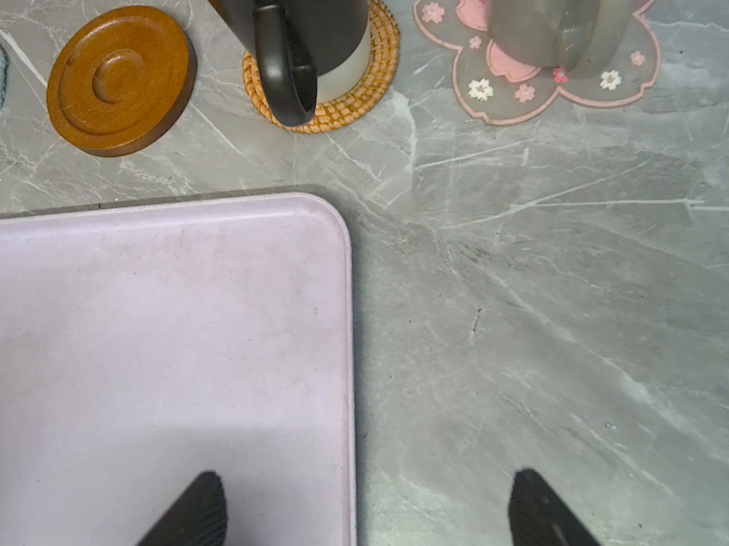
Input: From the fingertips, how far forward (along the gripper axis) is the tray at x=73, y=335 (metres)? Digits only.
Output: 0.164
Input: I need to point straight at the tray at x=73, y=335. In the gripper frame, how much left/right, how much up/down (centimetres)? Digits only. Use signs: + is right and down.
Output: (-17.9, 9.0)
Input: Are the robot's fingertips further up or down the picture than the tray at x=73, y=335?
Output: down
